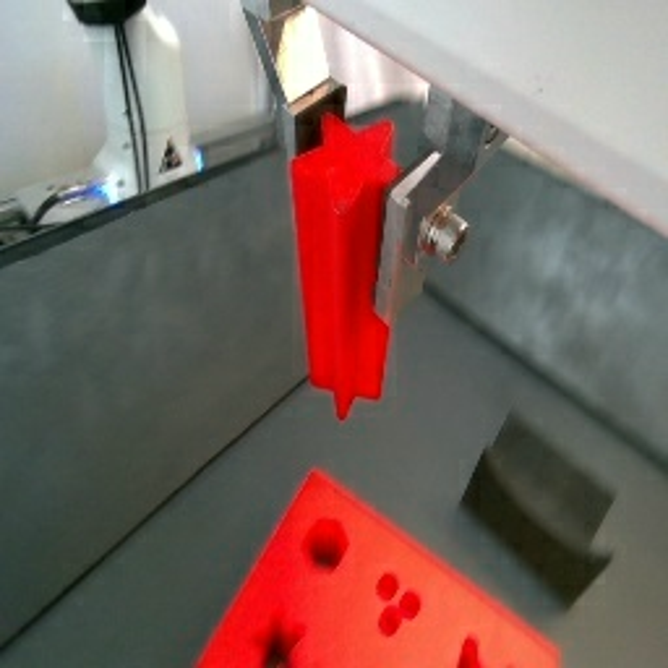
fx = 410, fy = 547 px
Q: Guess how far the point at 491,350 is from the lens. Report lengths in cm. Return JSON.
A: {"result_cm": 59.5}
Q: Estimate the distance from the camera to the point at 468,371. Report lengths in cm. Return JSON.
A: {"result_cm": 56.3}
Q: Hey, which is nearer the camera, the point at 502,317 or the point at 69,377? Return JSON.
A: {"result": "point at 69,377"}
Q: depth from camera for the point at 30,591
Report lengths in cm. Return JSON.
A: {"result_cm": 33.3}
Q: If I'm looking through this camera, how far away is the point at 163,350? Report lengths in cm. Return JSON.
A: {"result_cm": 41.2}
